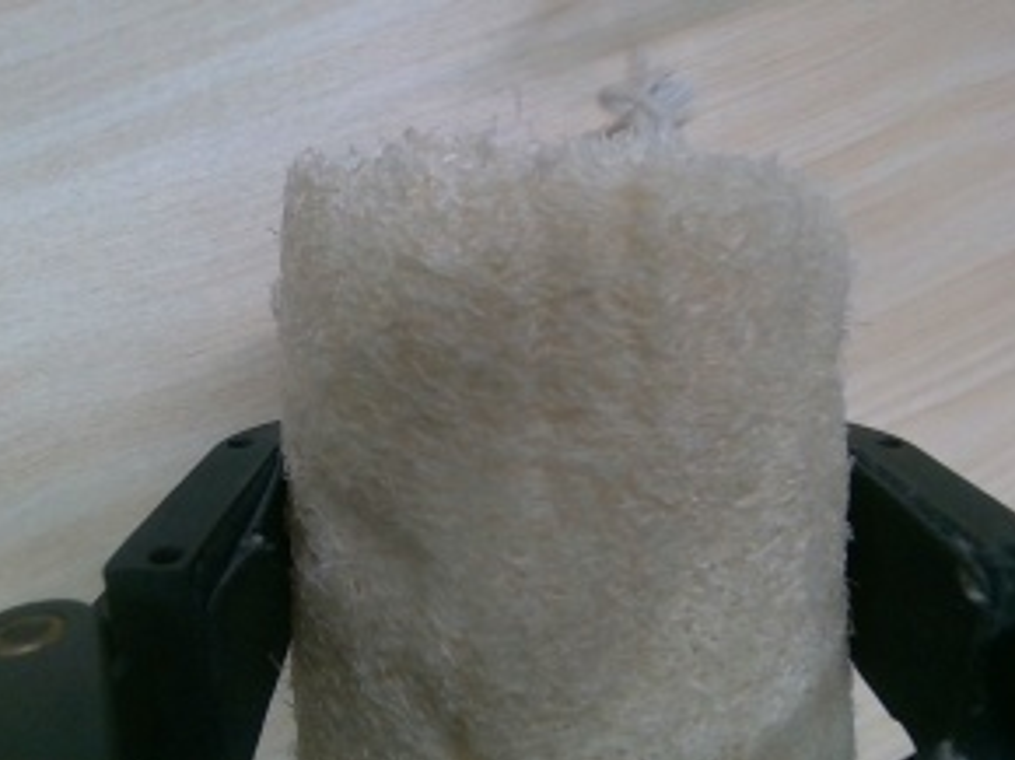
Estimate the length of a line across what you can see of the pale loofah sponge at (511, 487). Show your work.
Actual span: about 5.7 cm
Endpoints: (293, 489), (846, 485)
Span in pixels = sqrt((846 - 293)^2 + (489 - 485)^2) = 553 px
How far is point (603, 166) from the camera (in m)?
0.066
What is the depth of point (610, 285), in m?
0.066
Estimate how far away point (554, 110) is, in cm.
14.7
